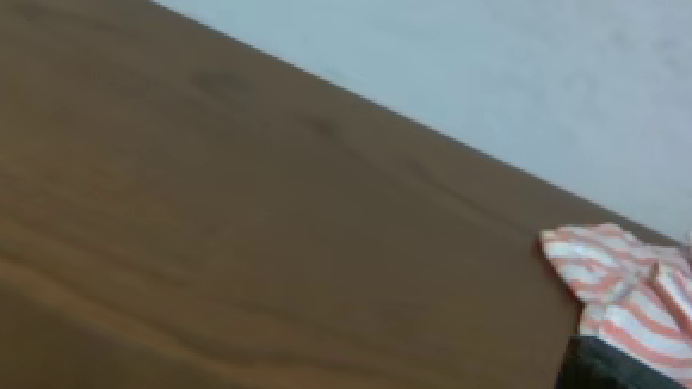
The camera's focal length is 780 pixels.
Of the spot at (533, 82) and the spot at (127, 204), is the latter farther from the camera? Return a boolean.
false

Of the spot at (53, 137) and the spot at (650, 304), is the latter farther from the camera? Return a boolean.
true

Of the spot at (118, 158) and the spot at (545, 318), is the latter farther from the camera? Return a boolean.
true

